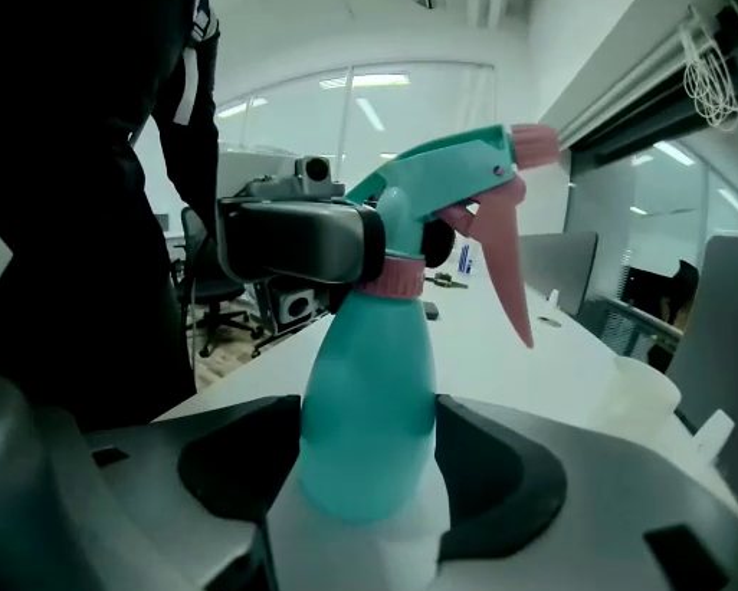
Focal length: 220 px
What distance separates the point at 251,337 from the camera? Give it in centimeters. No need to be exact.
172

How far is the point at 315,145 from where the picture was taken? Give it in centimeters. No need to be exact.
167

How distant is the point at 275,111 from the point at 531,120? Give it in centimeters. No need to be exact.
224

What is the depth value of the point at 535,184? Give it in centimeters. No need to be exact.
119

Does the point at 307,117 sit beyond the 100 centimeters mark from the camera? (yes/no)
Yes.

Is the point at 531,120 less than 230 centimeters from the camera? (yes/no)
Yes.

